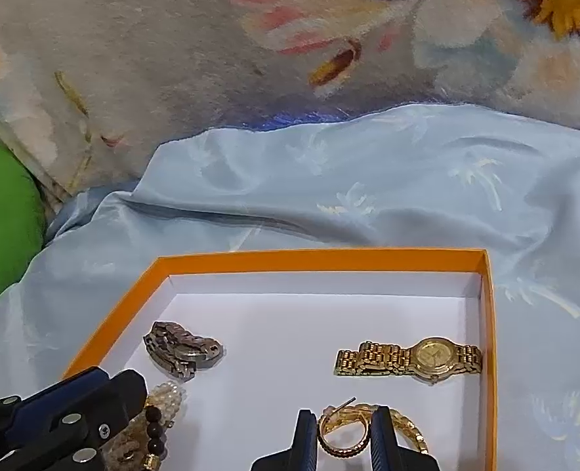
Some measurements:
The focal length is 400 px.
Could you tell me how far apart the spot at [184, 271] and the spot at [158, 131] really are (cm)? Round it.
The actual distance between the spot at [184, 271] and the spot at [158, 131] is close to 21 cm.
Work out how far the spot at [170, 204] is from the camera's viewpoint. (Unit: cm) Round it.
The depth of the spot at [170, 204] is 35 cm.
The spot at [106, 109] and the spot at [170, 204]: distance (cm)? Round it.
Between the spot at [106, 109] and the spot at [170, 204], the distance is 16 cm.
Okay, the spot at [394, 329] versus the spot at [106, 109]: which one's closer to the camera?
Of the spot at [394, 329] and the spot at [106, 109], nearest the camera position is the spot at [394, 329].
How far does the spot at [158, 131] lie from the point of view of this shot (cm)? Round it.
The camera's distance to the spot at [158, 131] comes out to 41 cm.
